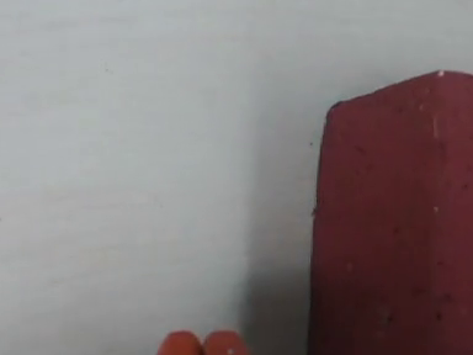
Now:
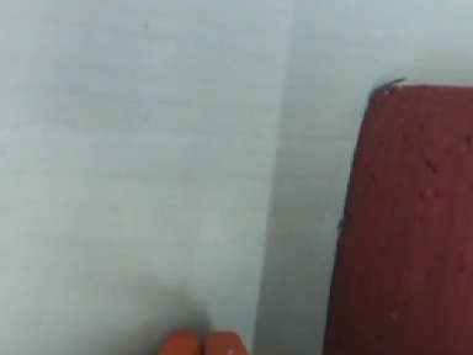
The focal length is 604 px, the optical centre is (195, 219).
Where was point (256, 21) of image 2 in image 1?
[230, 178]
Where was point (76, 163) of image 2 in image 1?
[124, 291]
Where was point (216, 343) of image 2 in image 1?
on the gripper
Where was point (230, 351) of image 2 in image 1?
on the gripper
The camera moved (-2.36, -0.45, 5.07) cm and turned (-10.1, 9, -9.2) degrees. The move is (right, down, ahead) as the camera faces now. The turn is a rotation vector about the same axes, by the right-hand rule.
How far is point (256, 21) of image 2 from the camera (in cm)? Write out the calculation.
Same point in image 1: (230, 178)
Lens distortion: small
Corrected for the turn = (230, 178) rotated by (10.1, -9, 9.2) degrees = (150, 67)
Disparity in x = 150 − 256 = -106 px
Pixels from centre = 150 − 195 = -45 px
Depth = (focal length × move right − pixels from centre × move ahead) ÷ disparity = (604 × (-2.36) − (-45) × 5.07) ÷ (-106) = (-1425.44 − (-228.15)) ÷ (-106) = -1197.29 ÷ (-106) = 11.3 cm
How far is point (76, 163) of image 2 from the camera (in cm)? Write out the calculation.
Same point in image 1: (124, 291)
Lens distortion: small
Corrected for the turn = (124, 291) rotated by (10.1, -9, 9.2) degrees = (23, 165)
Disparity in x = 23 − 76 = -53 px
Pixels from centre = 23 − 195 = -172 px
Depth = (focal length × move right − pixels from centre × move ahead) ÷ disparity = (604 × (-2.36) − (-172) × 5.07) ÷ (-53) = (-1425.44 − (-872.04)) ÷ (-53) = -553.4 ÷ (-53) = 10.4 cm
